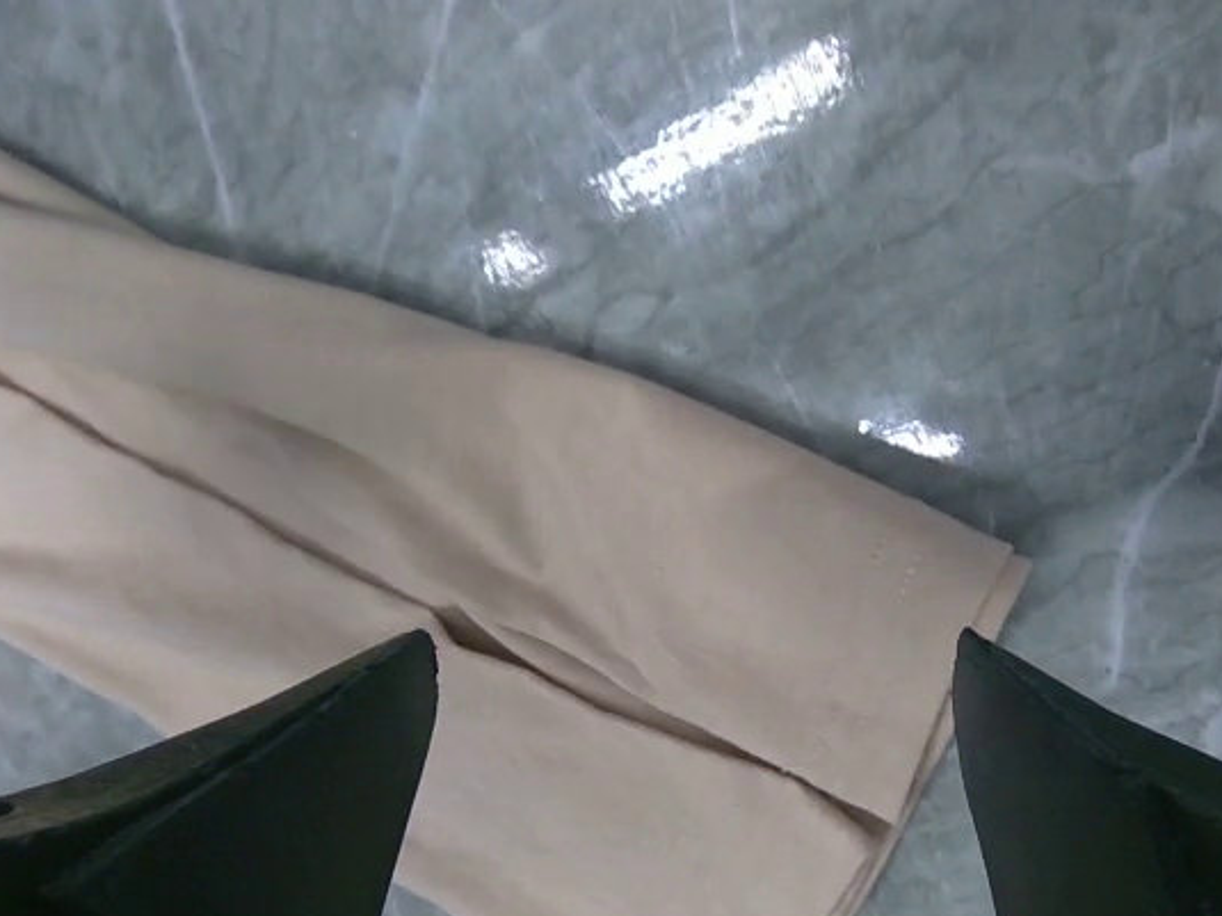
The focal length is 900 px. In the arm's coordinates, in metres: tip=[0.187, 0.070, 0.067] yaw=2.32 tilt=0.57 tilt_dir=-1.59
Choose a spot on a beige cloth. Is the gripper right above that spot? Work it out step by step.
Beige cloth: pixel (250, 473)
Spot straight below the gripper: (813, 512)
Error right in the image ≈ -0.176 m
Error up in the image ≈ -0.021 m (measured in the arm's xy plane; from this camera angle, the point appears above the landing spot)
Image right, in the arm's axes = (cos(yaw), sin(yaw)) = (cos(2.32), sin(2.32)) = (-0.681, 0.732)
Image up, in the arm's axes = (-sin(yaw), cos(yaw)) = (-0.732, -0.681)
Move = error right · image right + error up · image up = -0.176 · (-0.681, 0.732) + (-0.021) · (-0.732, -0.681) = (0.135, -0.115) m
New position = tip + move = (0.187, 0.070) + (0.135, -0.115) = (0.322, -0.045) m
Distance to move = √(0.135² + (-0.115)²) = 0.177 m
Lined up (within 0.02 m)? 0.177 ≥ 0.02, so no
